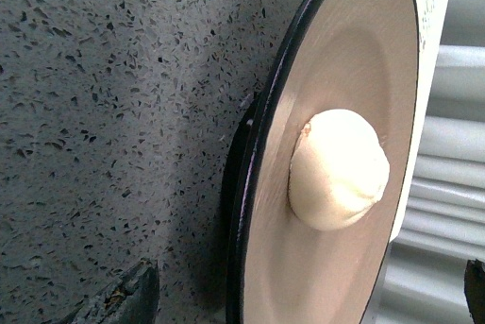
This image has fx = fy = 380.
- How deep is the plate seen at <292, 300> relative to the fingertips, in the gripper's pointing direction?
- 2.8 inches
